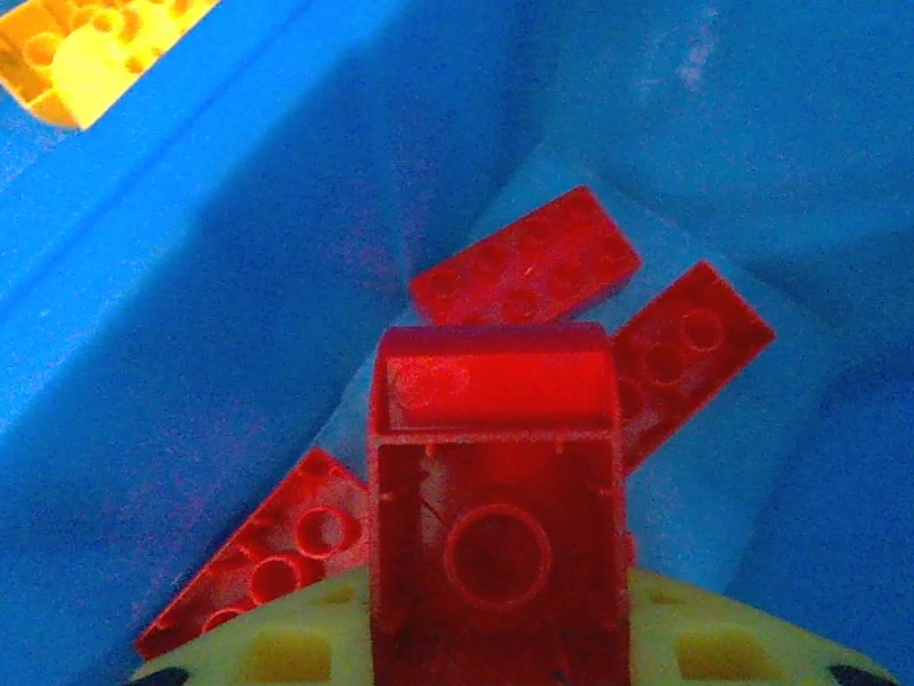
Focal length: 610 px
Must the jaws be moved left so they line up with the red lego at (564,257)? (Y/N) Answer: N.
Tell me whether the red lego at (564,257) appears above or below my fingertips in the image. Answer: Above.
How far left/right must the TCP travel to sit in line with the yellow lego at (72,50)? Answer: Left: 11.8 centimetres.
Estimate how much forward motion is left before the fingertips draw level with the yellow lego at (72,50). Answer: Approx. 11.9 centimetres.
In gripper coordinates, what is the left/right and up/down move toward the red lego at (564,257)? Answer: Right: 1.8 centimetres, up: 2.3 centimetres.
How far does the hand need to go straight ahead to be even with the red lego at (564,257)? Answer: Approx. 11.0 centimetres.
